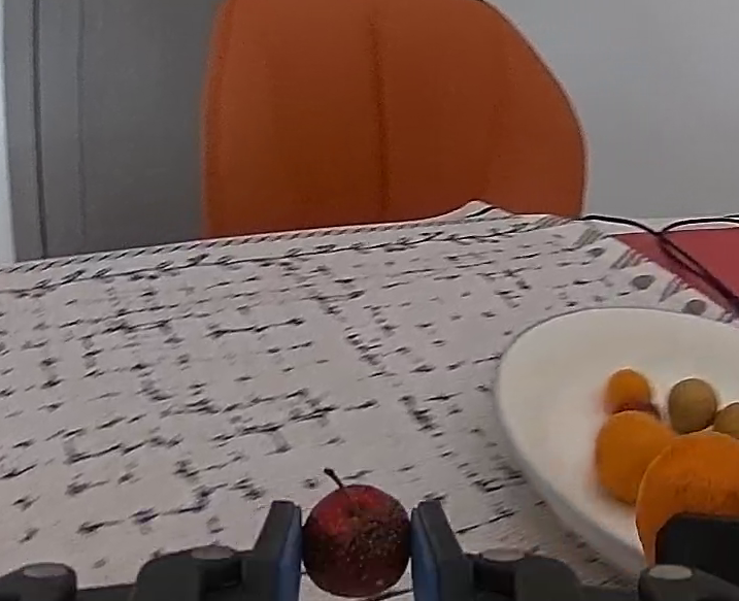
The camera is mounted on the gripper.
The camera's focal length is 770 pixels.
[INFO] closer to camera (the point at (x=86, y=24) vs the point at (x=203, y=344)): point at (x=203, y=344)
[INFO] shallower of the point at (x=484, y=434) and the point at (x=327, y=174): point at (x=484, y=434)
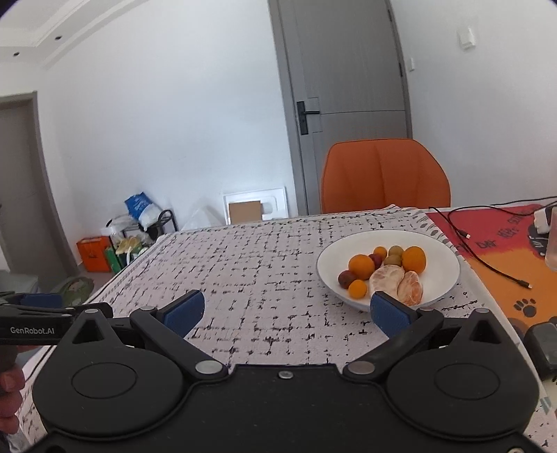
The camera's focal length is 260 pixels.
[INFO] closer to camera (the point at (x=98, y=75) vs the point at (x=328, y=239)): point at (x=328, y=239)
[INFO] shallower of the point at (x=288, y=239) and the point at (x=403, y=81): point at (x=288, y=239)
